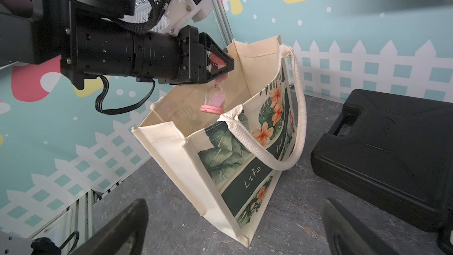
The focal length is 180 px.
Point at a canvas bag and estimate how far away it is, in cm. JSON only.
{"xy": [222, 157], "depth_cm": 25.1}
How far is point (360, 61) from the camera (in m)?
0.469
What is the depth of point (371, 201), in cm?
31.1
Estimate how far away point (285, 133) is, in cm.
34.3
